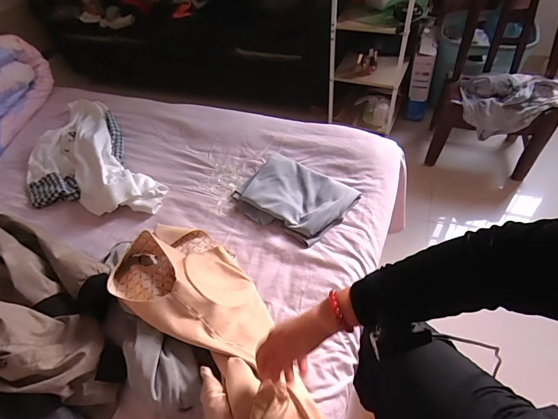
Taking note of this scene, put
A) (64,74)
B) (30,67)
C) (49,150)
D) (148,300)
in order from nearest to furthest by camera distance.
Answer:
(148,300)
(49,150)
(30,67)
(64,74)

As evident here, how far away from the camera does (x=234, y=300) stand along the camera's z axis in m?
0.615

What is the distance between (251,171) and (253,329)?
446 millimetres

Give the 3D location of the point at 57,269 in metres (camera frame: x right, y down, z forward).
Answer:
(-0.424, 0.114, 0.660)

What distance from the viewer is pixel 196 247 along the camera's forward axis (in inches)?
29.64

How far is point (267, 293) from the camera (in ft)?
2.234

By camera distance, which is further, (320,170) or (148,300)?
(320,170)

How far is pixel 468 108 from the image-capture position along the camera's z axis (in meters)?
1.455

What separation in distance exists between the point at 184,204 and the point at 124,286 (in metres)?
0.267

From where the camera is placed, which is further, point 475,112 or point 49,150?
point 475,112

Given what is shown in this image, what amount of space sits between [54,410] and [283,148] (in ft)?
2.388

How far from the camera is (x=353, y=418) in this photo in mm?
948

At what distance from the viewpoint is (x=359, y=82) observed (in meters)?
1.598

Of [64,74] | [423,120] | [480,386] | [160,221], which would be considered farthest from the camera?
[64,74]

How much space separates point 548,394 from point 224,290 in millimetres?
658

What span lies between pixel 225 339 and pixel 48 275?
0.372 meters

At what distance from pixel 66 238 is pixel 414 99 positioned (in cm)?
175.7

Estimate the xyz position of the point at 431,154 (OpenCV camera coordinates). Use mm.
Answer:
(714, -255, 1611)

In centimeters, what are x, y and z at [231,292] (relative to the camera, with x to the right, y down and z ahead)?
(-8.5, 15.0, 62.2)

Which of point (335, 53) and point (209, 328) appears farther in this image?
point (335, 53)

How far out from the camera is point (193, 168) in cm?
93.7

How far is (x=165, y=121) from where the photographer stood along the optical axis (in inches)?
41.97

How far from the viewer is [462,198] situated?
1.532 metres
